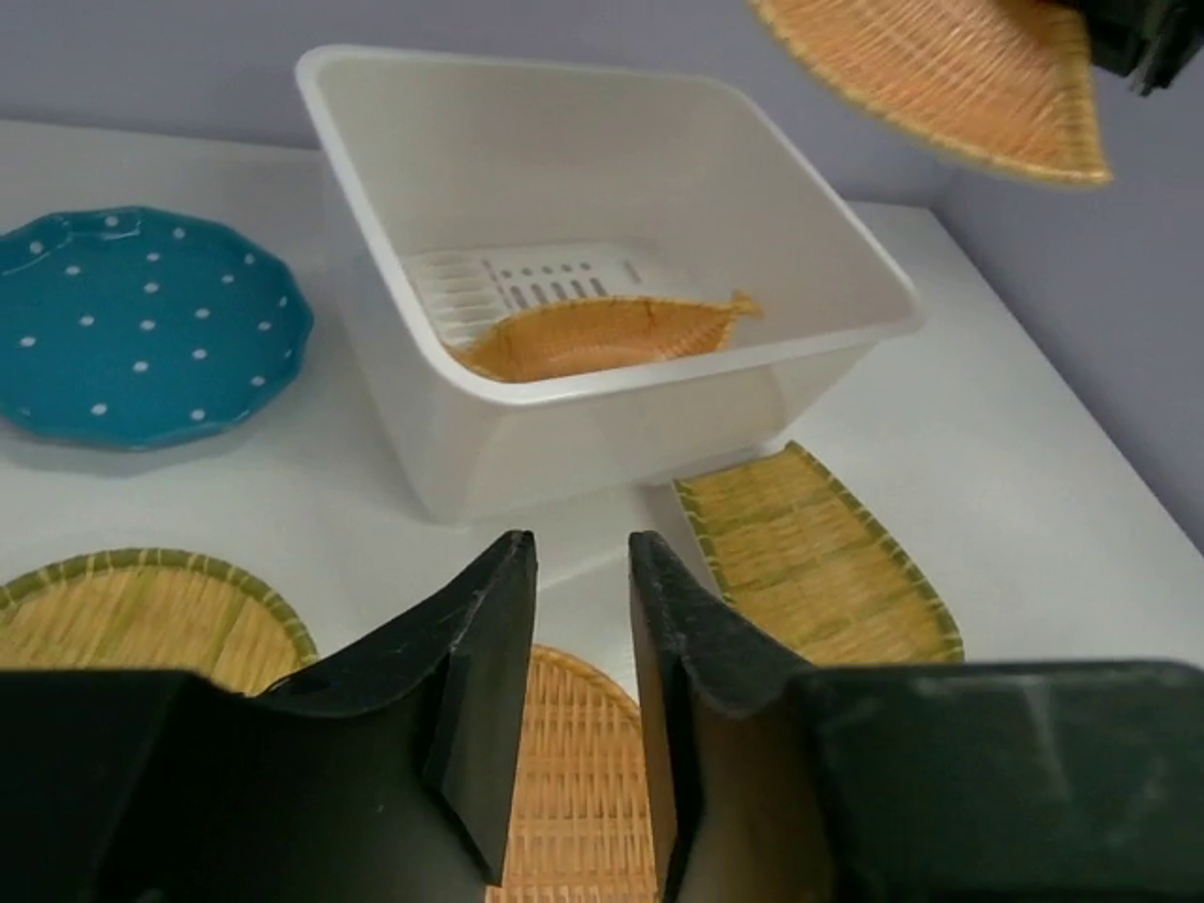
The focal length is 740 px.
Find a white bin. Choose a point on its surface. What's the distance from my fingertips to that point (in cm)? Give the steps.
Where the fingertips would meet: pixel (578, 542), depth: about 14.9 cm
White bin: pixel (495, 187), depth: about 54.8 cm
Forward = object depth - fingertip depth = 54.8 - 14.9 = 39.9 cm
Right of the fingertips: about -7.8 cm
Down from the fingertips: about -22.2 cm
Total distance = sqrt(forward^2 + right^2 + down^2) = sqrt(39.9^2 + (-7.8)^2 + (-22.2)^2) = 46.3 cm
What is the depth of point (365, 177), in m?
0.493
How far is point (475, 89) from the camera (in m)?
0.484
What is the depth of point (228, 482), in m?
0.424
